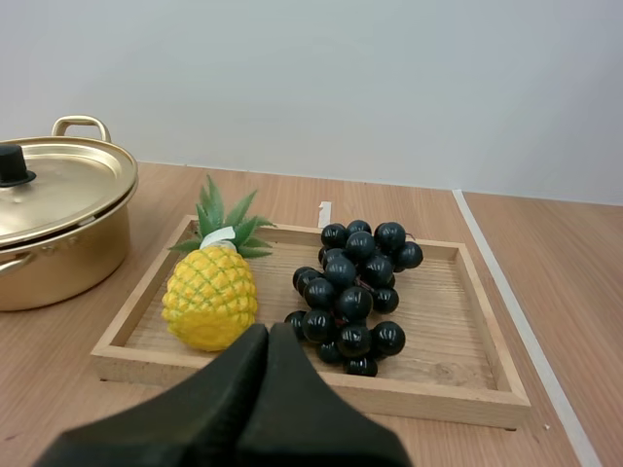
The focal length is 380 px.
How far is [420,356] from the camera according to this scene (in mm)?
257

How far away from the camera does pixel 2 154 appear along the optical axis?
26.4 centimetres

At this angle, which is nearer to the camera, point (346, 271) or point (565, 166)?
point (346, 271)

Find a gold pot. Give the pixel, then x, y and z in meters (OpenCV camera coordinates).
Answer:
(54, 234), at (-0.171, -0.002, 0.245)

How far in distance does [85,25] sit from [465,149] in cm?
44.8

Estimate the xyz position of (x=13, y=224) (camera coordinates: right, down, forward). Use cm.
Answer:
(-19.6, -0.9, 24.4)

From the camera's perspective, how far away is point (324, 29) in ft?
1.27

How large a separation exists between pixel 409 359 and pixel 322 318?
0.07m

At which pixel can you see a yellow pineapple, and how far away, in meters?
[211,297], 0.219 meters

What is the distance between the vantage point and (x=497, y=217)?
0.43m

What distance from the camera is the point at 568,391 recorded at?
0.25 metres

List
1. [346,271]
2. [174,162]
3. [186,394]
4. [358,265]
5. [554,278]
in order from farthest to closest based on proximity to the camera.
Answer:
[174,162] > [554,278] > [358,265] > [346,271] > [186,394]

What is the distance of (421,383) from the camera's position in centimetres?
22.0

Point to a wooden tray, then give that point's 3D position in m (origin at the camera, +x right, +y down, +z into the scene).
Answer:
(458, 384), at (0.092, 0.094, 0.240)

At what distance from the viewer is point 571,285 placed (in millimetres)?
341

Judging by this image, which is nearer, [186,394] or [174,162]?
[186,394]

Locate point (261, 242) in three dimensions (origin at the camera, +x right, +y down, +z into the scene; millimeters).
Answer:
(-42, 4, 303)

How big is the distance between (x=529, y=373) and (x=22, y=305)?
0.36 meters

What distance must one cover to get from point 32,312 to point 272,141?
30.0cm

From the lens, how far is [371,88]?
418 mm
